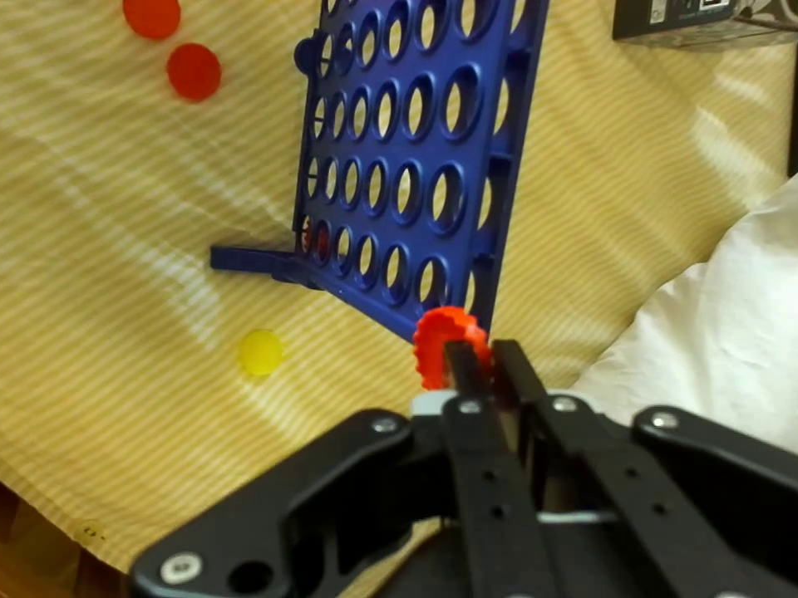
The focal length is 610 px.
From what you can see, is the yellow circle at [262, 345] narrow enough to fit between fingers opened to 1cm? Return a boolean. -> False
Right or left? Which way must the yellow circle at [262, 345] be moved for it to appear horizontally centred in the photo? -> Right
In the picture, would the blue grid at [380, 227] be moved right or left to get to the orange circle at [195, 71]? -> Left
Is the orange circle at [195, 71] too wide to fit in the gripper, which opens to 6cm? Return a boolean. -> False
Does the blue grid at [380, 227] lie closer to the camera than the yellow circle at [262, 345], or farther from it? -> Closer
Picture-wise, is the blue grid at [380, 227] up or down from the orange circle at [195, 71]? -> Down
The direction from the yellow circle at [262, 345] to the blue grid at [380, 227] in the image: down or up? -> Up
